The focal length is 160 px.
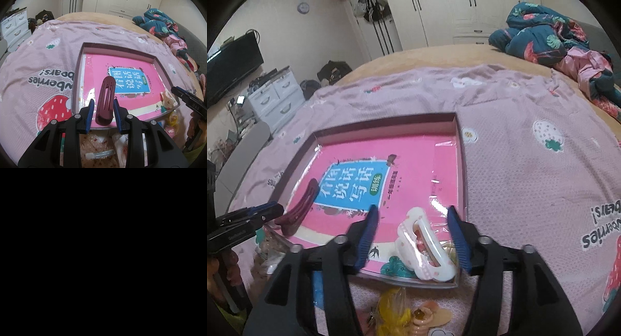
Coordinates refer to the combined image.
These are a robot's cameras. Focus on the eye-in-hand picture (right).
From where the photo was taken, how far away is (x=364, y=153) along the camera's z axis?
0.864ft

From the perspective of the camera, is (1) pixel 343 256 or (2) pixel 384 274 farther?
(2) pixel 384 274

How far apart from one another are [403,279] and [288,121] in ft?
5.098

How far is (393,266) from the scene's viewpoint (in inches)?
5.51

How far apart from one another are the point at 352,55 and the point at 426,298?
10.930 feet

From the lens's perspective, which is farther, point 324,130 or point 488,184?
point 324,130

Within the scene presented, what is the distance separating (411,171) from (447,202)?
2.63 inches

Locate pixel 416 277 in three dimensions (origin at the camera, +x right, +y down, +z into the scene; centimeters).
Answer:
(0.3, 10.4, 12.8)

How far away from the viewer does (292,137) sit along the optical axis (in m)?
0.392

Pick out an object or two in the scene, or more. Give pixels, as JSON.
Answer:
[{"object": "tray", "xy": [460, 155]}]

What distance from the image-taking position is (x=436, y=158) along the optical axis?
0.726 feet

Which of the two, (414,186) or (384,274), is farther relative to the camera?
(414,186)

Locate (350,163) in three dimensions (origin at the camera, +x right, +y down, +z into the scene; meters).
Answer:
(-0.103, -0.010, 0.250)

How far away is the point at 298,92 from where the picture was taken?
3.689ft

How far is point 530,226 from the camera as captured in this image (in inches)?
4.89

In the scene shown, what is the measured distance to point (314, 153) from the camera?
30.2 cm

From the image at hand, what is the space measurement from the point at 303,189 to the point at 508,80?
22.22 inches

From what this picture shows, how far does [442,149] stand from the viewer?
23.1cm
